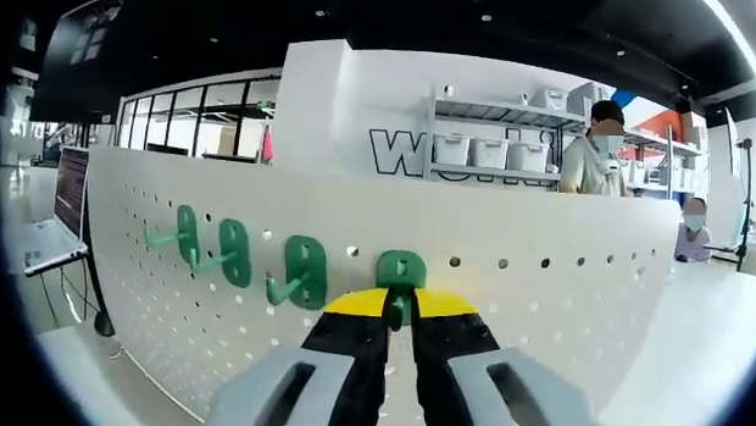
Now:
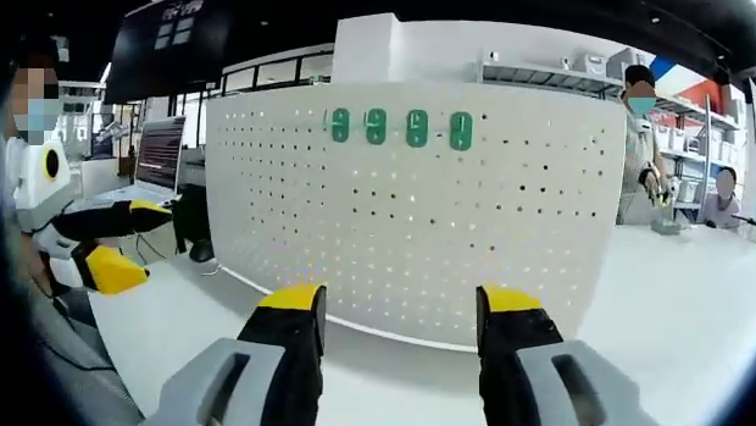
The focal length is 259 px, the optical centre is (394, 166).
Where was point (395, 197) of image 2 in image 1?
hidden
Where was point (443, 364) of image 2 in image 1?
out of view
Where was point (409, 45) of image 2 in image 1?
[359, 76]
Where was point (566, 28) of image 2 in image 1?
[524, 61]
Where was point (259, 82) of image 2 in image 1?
[207, 103]
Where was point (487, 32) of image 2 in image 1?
[441, 63]
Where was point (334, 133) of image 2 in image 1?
[181, 248]
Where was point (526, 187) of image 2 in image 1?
hidden
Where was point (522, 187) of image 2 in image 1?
hidden
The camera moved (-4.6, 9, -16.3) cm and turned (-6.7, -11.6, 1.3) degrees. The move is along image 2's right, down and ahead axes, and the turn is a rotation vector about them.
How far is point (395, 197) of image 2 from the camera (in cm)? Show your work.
In image 1: hidden, so can't triangulate
Depth by eye ≈ 32.1 cm
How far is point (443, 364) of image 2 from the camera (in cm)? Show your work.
In image 1: out of view, so can't triangulate
Depth by eye ≈ 27.9 cm
